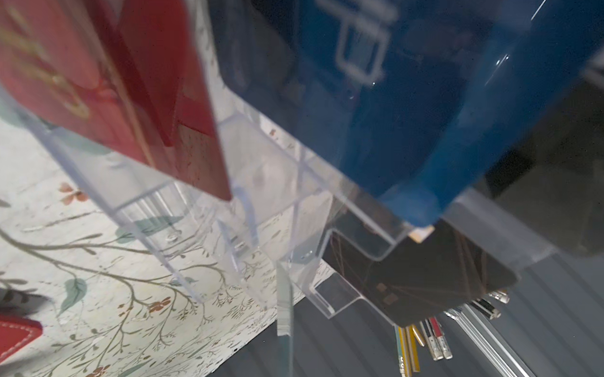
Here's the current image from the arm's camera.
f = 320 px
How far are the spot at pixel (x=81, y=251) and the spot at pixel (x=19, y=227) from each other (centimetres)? 2.8cm
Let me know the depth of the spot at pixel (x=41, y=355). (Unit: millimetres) 152mm
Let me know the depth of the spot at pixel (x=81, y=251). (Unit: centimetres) 12.1cm
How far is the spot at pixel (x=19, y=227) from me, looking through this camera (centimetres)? 9.5cm
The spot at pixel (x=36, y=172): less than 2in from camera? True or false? False
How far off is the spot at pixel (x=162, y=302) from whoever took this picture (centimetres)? 20.3cm
